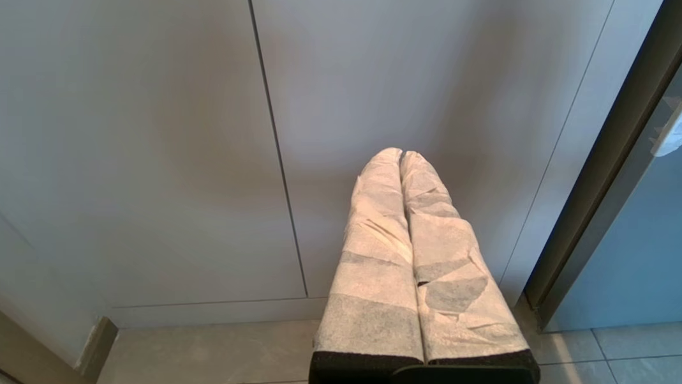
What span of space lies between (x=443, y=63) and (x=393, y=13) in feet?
0.333

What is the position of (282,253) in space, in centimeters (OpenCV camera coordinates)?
(-11.6, 12.1, 84.2)

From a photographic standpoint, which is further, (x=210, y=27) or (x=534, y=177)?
(x=534, y=177)

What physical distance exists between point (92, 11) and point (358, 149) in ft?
1.249

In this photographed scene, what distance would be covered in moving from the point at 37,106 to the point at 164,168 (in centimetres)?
17.5

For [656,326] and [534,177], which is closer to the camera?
[534,177]

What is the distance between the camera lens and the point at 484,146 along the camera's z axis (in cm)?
66.7

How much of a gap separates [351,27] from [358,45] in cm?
2.5

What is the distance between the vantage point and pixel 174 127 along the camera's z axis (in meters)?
0.611

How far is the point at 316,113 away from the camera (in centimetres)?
60.8

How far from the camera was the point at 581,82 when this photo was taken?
58.6 cm

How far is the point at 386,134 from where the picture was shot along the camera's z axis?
0.642 m

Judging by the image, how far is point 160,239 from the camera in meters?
0.784

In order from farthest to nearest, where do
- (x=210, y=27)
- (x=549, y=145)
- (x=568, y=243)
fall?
(x=568, y=243), (x=549, y=145), (x=210, y=27)

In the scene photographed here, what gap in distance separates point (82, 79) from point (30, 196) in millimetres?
258

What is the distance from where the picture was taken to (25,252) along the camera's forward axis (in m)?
0.750

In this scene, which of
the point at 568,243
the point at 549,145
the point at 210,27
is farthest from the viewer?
the point at 568,243

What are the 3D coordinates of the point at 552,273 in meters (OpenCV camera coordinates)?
(0.466, 0.178, 0.903)

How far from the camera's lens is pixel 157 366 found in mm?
974

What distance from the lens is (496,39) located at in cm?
53.5

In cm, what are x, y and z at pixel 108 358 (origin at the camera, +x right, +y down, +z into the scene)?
(-53.0, 38.0, 98.3)

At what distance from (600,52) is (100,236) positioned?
2.805 ft

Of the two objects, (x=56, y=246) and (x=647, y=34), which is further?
(x=56, y=246)
